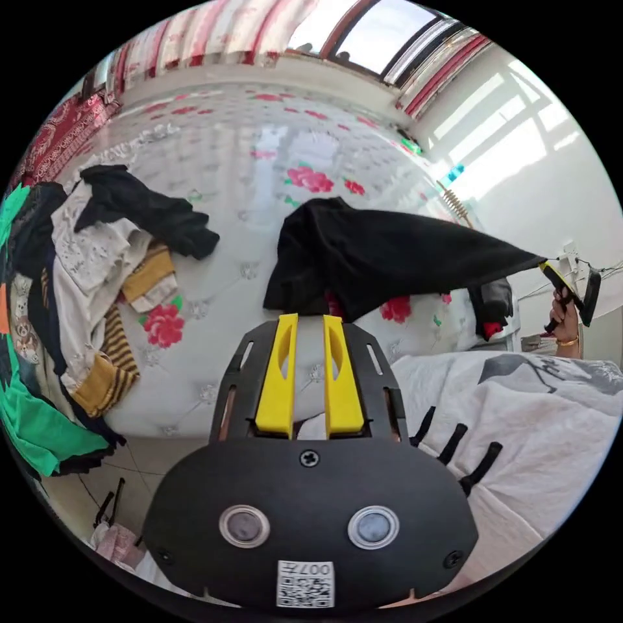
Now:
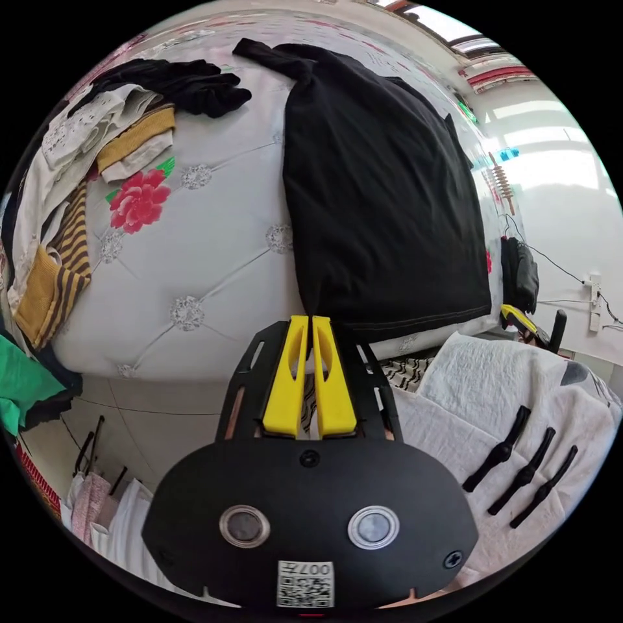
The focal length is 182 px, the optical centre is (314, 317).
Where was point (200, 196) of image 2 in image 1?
[204, 324]
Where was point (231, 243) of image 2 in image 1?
[228, 352]
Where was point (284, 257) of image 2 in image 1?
hidden
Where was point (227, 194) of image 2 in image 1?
[220, 321]
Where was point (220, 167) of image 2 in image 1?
[212, 302]
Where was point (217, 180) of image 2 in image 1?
[212, 311]
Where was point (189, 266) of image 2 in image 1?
[206, 368]
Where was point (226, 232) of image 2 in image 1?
[224, 346]
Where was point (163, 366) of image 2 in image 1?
[196, 427]
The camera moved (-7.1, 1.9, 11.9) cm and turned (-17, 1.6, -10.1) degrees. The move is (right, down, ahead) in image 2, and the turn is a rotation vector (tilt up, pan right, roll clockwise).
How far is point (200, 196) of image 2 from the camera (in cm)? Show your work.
In image 1: (204, 324)
Lens distortion: too large to triangulate
Estimated depth ≈ 13.8 cm
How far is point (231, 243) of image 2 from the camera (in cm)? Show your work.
In image 1: (228, 352)
Lens distortion: too large to triangulate
Estimated depth ≈ 15.6 cm
